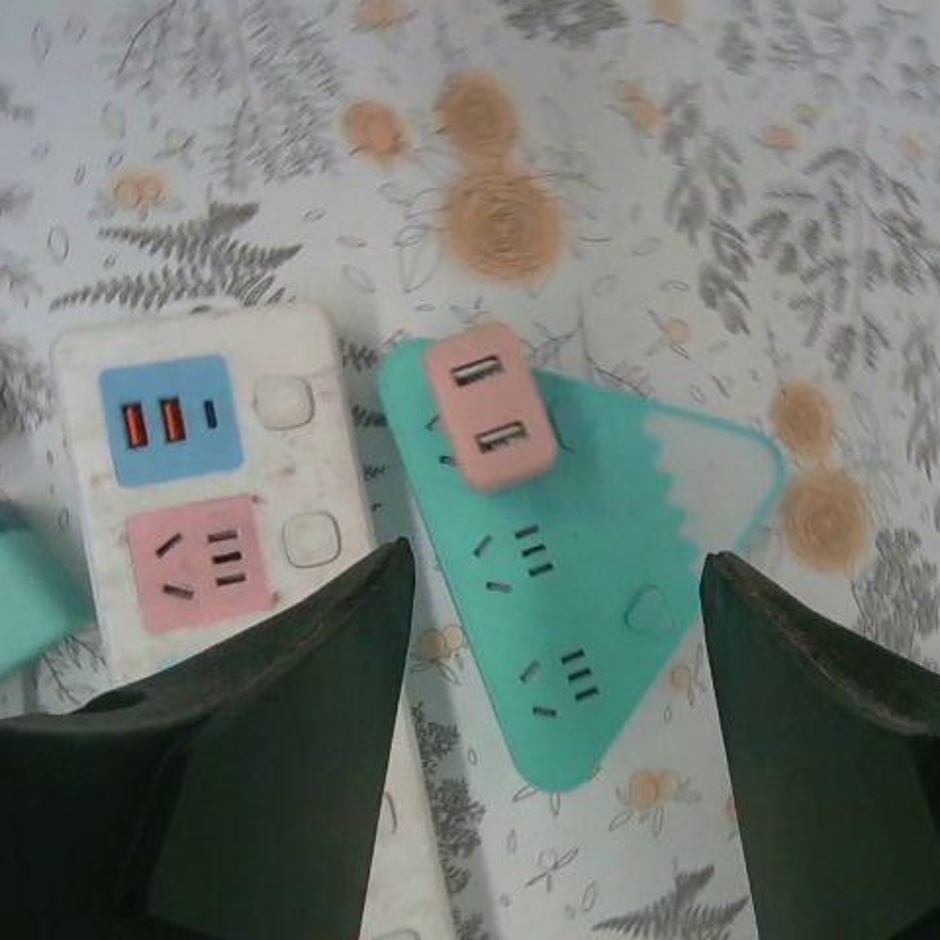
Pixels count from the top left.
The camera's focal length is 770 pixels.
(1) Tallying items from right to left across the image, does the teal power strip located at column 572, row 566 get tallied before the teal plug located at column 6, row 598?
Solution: Yes
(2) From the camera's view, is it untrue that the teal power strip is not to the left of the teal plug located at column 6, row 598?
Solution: No
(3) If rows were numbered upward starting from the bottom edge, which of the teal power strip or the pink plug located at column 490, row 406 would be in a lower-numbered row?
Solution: The teal power strip
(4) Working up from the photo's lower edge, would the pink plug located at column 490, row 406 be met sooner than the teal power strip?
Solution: No
